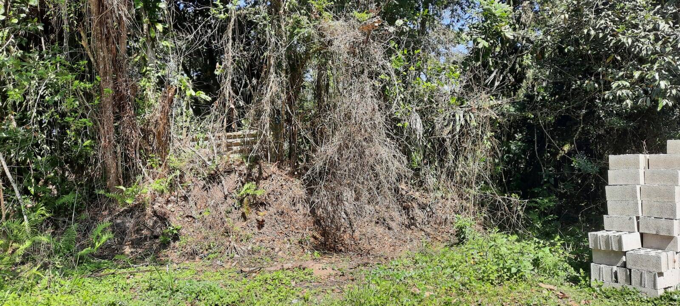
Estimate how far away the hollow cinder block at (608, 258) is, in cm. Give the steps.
Endpoints: (591, 256), (625, 259)
Actual span ≈ 33.2 cm
Span in pixels = √((625 - 591)² + (259 - 256)²) = 34 px
Focal length ≈ 430 px
Depth = focal length · actual span / span in pixels = 430 · 33.2 / 34 = 419.9 cm
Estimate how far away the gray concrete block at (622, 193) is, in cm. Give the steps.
Endpoints: (605, 192), (640, 192)
Actual span ≈ 35.1 cm
Span in pixels = 640 - 605 = 35 px
Depth = focal length · actual span / span in pixels = 430 · 35.1 / 35 = 431.2 cm
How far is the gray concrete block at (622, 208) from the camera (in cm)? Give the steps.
Endpoints: (607, 208), (641, 208)
Actual span ≈ 34.5 cm
Span in pixels = 641 - 607 = 34 px
Depth = focal length · actual span / span in pixels = 430 · 34.5 / 34 = 436.3 cm
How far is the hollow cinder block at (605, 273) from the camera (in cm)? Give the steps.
Endpoints: (590, 271), (617, 275)
Actual span ≈ 26.3 cm
Span in pixels = √((617 - 590)² + (275 - 271)²) = 27 px
Depth = focal length · actual span / span in pixels = 430 · 26.3 / 27 = 418.9 cm
